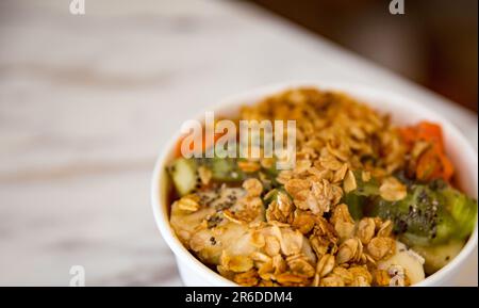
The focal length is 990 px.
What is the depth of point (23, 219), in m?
0.514
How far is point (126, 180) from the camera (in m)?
0.539
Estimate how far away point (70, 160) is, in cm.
54.7
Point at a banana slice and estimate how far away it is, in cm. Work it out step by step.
Position in the image: (403, 265)
Edge pixels: (378, 262), (424, 272)
Apparent size = √((424 − 378)² + (272 − 262)²) = 47 px
Actual size ≈ 1.9 cm
Distance = focal length × actual size / apparent size = 990 × 1.9 / 47 = 40.0 cm
